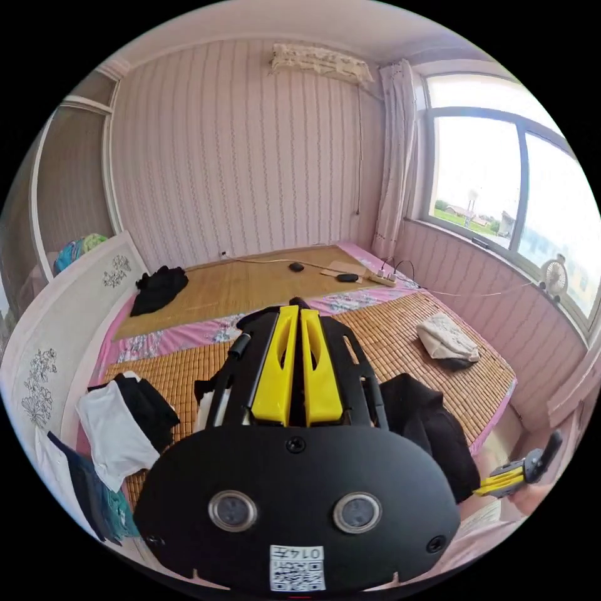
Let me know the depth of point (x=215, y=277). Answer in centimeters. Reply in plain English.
From the lens, point (x=215, y=277) is about 120.4 centimeters away.
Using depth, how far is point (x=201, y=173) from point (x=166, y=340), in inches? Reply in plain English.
From point (x=201, y=173) to point (x=166, y=340) it is 48.1 inches.
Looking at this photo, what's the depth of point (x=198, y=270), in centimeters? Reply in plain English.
The range from the camera to point (x=198, y=270) is 133.3 centimeters.
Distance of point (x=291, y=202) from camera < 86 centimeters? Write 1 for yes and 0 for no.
0
